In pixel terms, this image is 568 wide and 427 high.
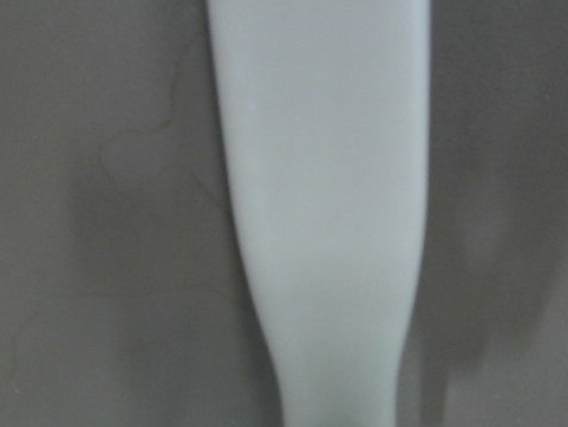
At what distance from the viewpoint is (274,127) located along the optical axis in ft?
0.38

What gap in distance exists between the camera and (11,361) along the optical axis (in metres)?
0.18

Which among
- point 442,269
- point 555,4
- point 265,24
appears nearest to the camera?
point 265,24

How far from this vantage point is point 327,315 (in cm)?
11.6

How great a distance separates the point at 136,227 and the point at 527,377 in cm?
13.1

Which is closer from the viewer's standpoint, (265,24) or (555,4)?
(265,24)

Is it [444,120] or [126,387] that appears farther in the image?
[126,387]

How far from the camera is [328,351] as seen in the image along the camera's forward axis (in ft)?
0.38

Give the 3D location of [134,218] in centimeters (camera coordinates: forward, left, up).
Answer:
(16.2, 4.4, -0.1)

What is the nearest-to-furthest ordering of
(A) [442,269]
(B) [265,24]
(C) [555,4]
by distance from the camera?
(B) [265,24] → (C) [555,4] → (A) [442,269]

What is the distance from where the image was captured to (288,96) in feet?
0.37

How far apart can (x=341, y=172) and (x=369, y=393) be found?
49mm

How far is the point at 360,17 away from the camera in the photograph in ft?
0.37

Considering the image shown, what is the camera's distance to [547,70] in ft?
0.48

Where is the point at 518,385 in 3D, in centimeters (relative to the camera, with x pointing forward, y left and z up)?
(17.2, -7.6, -5.5)

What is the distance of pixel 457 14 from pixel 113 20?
0.299 ft

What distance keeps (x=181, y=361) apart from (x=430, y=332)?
0.08 m

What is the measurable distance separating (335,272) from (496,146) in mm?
69

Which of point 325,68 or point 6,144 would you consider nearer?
point 325,68

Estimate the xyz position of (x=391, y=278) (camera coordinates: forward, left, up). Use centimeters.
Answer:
(11.8, -2.3, -1.4)

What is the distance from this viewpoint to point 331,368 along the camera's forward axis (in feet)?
0.39

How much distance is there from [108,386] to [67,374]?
1.3 centimetres

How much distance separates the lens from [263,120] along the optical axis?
11.5 cm
